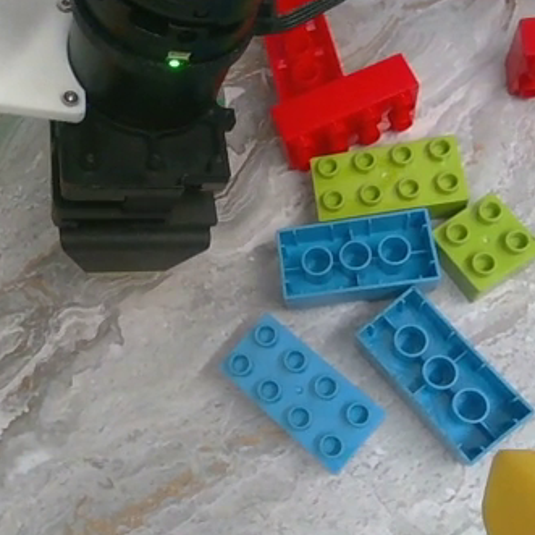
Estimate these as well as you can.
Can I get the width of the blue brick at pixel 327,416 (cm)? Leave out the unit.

3.1

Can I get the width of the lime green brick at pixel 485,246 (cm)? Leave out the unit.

3.5

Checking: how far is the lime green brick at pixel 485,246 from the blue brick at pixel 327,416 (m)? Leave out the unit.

0.095

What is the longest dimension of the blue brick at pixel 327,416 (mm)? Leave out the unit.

62

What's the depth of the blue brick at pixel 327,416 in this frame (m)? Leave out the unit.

0.251

